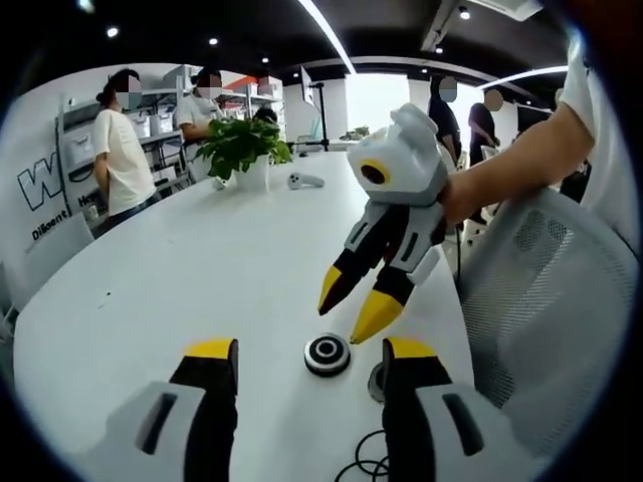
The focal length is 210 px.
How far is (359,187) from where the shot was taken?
696 millimetres

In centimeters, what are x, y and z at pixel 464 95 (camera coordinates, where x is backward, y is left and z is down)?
(-350.0, -388.8, -394.5)

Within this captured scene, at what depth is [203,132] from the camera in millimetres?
1171

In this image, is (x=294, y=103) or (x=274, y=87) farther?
(x=294, y=103)

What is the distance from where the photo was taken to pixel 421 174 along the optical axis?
14.3 cm

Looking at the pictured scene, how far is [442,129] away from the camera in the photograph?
1554mm

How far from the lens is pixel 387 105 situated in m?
4.389

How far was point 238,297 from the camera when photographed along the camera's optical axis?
0.270 meters

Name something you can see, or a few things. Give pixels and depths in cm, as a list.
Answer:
- wheel (329, 354): 17.1 cm

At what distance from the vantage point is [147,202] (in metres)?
0.821

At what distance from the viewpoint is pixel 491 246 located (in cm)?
22.2

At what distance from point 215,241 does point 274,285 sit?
0.218 meters

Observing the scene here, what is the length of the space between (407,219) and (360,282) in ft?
0.417

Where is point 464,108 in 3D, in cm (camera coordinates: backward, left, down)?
(-367.7, -386.5, -357.7)

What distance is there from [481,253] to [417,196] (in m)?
0.183

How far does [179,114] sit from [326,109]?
4762 millimetres

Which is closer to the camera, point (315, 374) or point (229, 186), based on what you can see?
point (315, 374)

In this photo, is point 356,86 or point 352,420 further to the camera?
point 356,86
